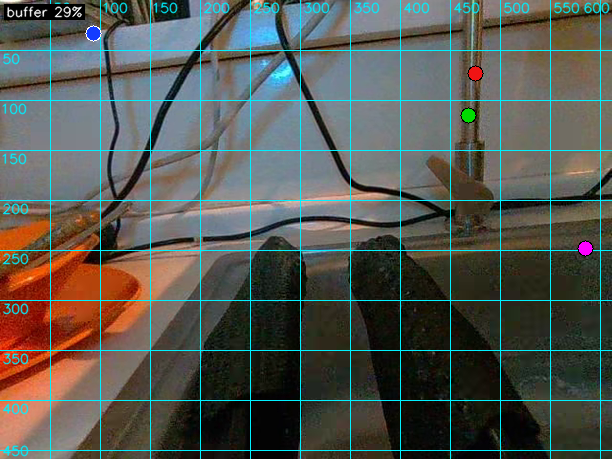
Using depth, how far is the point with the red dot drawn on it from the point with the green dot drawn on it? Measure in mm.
I'd say 37 mm.
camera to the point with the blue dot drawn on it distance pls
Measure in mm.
379 mm, roughly.
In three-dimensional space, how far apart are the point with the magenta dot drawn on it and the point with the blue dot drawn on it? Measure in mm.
About 498 mm apart.
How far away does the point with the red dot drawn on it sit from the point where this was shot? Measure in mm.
Somewhere near 346 mm.
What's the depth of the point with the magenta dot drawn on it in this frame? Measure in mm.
Close to 328 mm.
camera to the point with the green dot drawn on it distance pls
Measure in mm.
Close to 359 mm.
